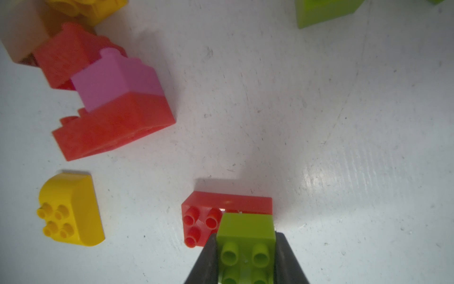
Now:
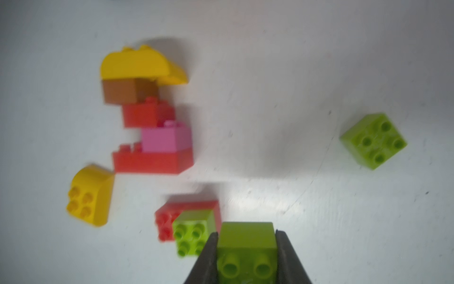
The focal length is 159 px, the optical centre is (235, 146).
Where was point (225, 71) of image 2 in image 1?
out of view
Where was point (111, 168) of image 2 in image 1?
[84, 168]
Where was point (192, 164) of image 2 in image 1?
[174, 121]
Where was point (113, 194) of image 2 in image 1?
[99, 201]
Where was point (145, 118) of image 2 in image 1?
[69, 56]
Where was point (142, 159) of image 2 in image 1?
[90, 125]
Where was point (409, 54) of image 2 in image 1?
out of view
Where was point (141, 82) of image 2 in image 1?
[47, 6]
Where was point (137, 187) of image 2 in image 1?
[121, 180]
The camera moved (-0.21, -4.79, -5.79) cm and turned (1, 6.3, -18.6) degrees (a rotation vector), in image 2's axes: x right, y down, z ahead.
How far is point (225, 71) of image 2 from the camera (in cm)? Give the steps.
In image 1: out of view, so can't triangulate
Estimated depth: about 14.6 cm
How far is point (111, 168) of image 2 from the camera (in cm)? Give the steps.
In image 1: (84, 168)
Lens distortion: small
Without the rotation = (84, 168) rotated by (-1, -6.3, 18.6) degrees = (47, 115)
Shift in x = 47 - 111 = -64 px
Pixels from centre = 47 - 235 = -188 px
Depth = (focal length * move right - pixels from centre * move ahead) / shift = (159 * (-0.21) - (-188) * (-5.79)) / (-64) = (-33.39 - 1088.52) / (-64) = -1121.91 / (-64) = 17.5 cm
